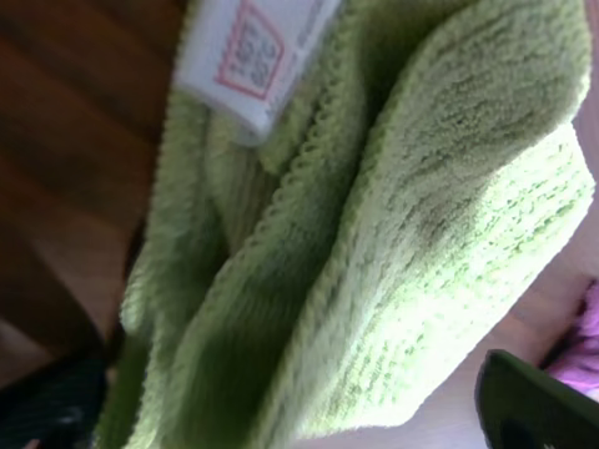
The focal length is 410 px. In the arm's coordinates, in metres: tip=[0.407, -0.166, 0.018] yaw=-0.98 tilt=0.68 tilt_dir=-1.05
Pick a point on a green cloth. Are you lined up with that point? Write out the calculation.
Green cloth: pixel (352, 241)
Going straight down, the gripper lands at: (282, 368)
Error right in the picture ~ 0.006 m
Error up in the picture ~ 0.038 m
Picture right, in the arm's axes = (cos(yaw), sin(yaw)) = (cos(-0.98), sin(-0.98)) = (0.557, -0.830)
Picture up, in the arm's axes = (-sin(yaw), cos(yaw)) = (0.830, 0.557)
Move = error right * picture right + error up * picture up = 0.006 * (0.557, -0.830) + 0.038 * (0.830, 0.557) = (0.035, 0.016) m
New position = tip + move = (0.407, -0.166) + (0.035, 0.016) = (0.442, -0.150) m
Length of the move = sqrt(0.035**2 + 0.016**2) = 0.038 m
Lined up (within 0.02 m)? 0.038 >= 0.02, so no
